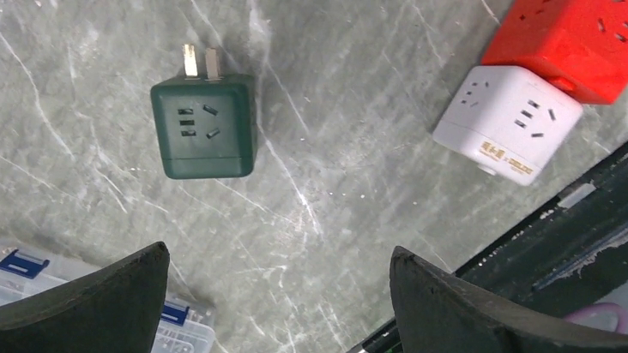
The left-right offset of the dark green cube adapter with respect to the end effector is 1.9 inches left.
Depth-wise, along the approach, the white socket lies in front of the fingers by 3.9 inches.
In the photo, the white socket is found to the right of the gripper.
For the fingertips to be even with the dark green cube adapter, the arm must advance 3.9 inches.
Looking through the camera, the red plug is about 7.6 inches away.
